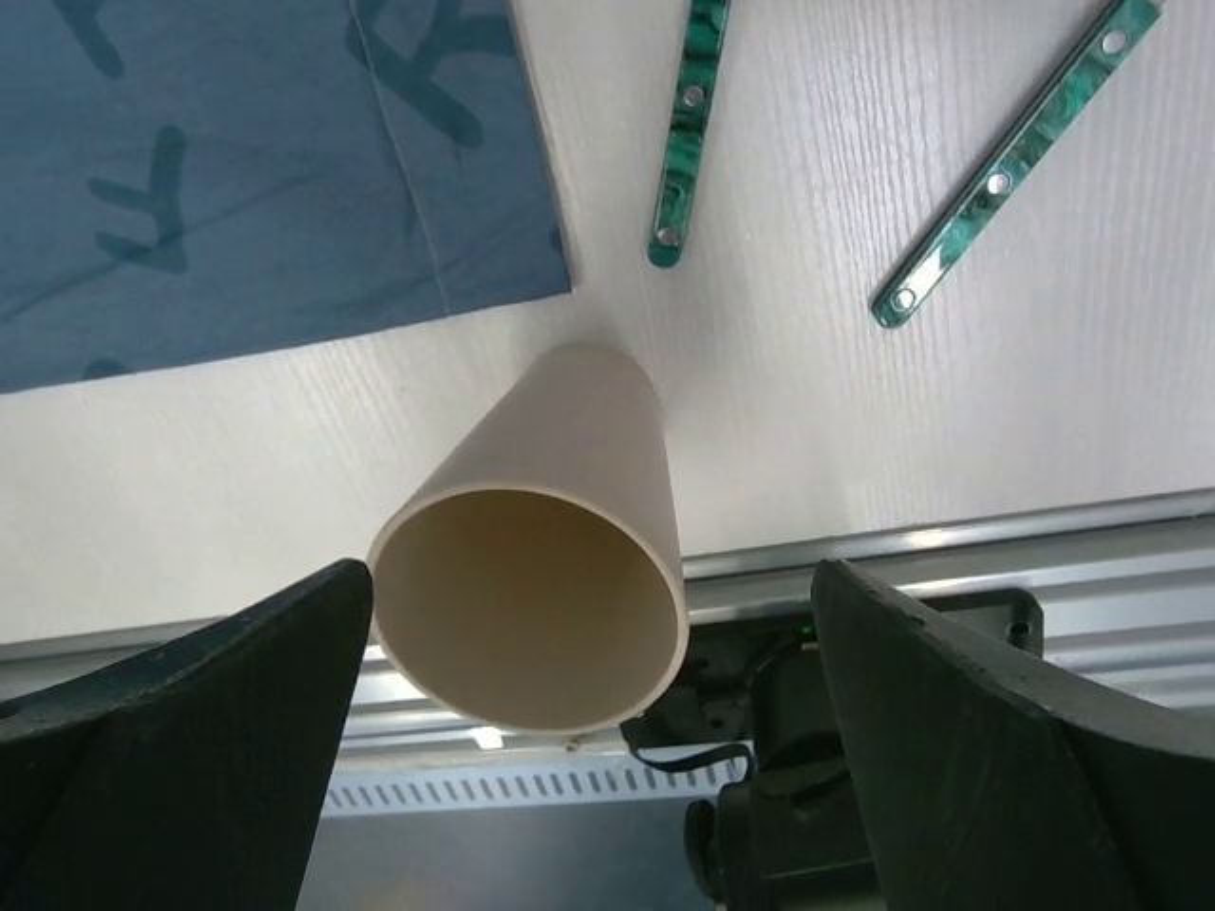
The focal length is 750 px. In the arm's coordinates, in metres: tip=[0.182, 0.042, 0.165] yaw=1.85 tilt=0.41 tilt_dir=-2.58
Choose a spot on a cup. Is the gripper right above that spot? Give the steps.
Cup: at (528, 577)
Where the gripper would land: (605, 491)
Gap right in the picture ≈ -0.031 m
Gap up in the picture ≈ -0.064 m
Picture right, in the arm's axes = (cos(yaw), sin(yaw)) = (cos(1.85), sin(1.85)) = (-0.276, 0.961)
Picture up, in the arm's axes = (-sin(yaw), cos(yaw)) = (-0.961, -0.276)
Move = gap right × picture right + gap up × picture up = -0.031 × (-0.276, 0.961) + (-0.064) × (-0.961, -0.276) = (0.070, -0.012) m
New position = tip + move = (0.182, 0.042) + (0.070, -0.012) = (0.252, 0.030) m
Length of the move = √(0.070² + (-0.012)²) = 0.071 m
Lined up (within 0.02 m)? 0.071 ≥ 0.02, so no
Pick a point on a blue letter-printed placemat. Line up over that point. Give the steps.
Blue letter-printed placemat: at (238, 175)
Where the gripper would land: (605, 491)
Gap right in the picture ≈ -0.148 m
Gap up in the picture ≈ 0.054 m
Picture right, in the arm's axes = (cos(yaw), sin(yaw)) = (cos(1.85), sin(1.85)) = (-0.276, 0.961)
Picture up, in the arm's axes = (-sin(yaw), cos(yaw)) = (-0.961, -0.276)
Move = gap right × picture right + gap up × picture up = -0.148 × (-0.276, 0.961) + 0.054 × (-0.961, -0.276) = (-0.011, -0.157) m
New position = tip + move = (0.182, 0.042) + (-0.011, -0.157) = (0.171, -0.115) m
Length of the move = √((-0.011)² + (-0.157)²) = 0.157 m
Lined up before the move (within 0.02 m)? 0.157 ≥ 0.02, so no
